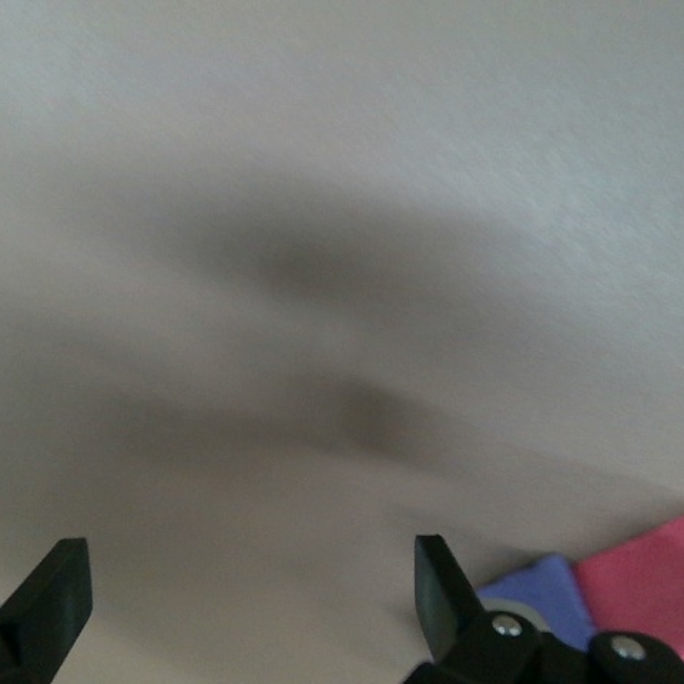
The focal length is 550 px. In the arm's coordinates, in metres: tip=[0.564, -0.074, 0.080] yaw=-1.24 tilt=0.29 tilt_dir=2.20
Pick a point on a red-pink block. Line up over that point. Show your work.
Red-pink block: pixel (667, 584)
Where the gripper would land: (316, 441)
Offset right in the image ≈ 0.132 m
Offset up in the image ≈ -0.031 m
Image right, in the arm's axes = (cos(yaw), sin(yaw)) = (cos(-1.24), sin(-1.24)) = (0.325, -0.946)
Image up, in the arm's axes = (-sin(yaw), cos(yaw)) = (0.946, 0.325)
Move = offset right × image right + offset up × image up = 0.132 × (0.325, -0.946) + (-0.031) × (0.946, 0.325) = (0.014, -0.135) m
Target = tip + move = (0.564, -0.074) + (0.014, -0.135) = (0.578, -0.209) m
Length of the move = √(0.014² + (-0.135)²) = 0.136 m
Lined up to begin with (within 0.02 m)? 0.136 ≥ 0.02, so no
